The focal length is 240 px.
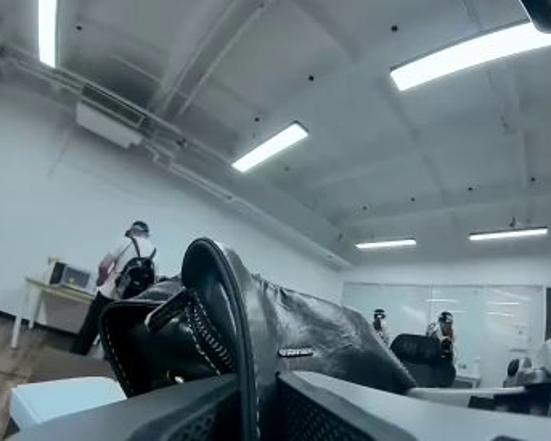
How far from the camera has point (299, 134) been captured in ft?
7.999

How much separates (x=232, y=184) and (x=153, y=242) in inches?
67.64

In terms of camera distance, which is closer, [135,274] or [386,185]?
[135,274]

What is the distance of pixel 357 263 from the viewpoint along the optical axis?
6169mm

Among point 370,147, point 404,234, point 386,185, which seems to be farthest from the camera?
point 404,234

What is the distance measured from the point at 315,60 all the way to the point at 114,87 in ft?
9.142

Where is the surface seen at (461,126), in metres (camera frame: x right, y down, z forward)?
(2.398, -1.275, 2.684)

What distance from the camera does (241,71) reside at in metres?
2.784

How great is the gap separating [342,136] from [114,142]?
336.0cm

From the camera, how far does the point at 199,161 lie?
13.126 ft

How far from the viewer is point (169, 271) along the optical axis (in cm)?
349.9

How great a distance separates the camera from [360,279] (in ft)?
19.323

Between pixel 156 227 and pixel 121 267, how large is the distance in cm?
176.9

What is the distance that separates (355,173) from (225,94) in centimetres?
248.0

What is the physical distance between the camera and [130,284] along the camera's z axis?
5.846ft

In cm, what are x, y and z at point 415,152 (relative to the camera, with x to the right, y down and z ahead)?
(207.3, -105.5, 336.1)

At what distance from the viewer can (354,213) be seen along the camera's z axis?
5.468m

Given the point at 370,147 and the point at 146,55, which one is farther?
the point at 370,147

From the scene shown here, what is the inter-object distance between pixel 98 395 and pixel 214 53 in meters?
3.111

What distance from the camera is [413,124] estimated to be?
2938mm

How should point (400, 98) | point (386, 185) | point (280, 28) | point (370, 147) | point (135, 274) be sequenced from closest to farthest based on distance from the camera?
point (135, 274) → point (280, 28) → point (400, 98) → point (370, 147) → point (386, 185)

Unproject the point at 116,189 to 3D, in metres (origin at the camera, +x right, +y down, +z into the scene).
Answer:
(-2.360, -0.522, 3.242)

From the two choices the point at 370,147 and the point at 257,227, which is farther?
the point at 257,227
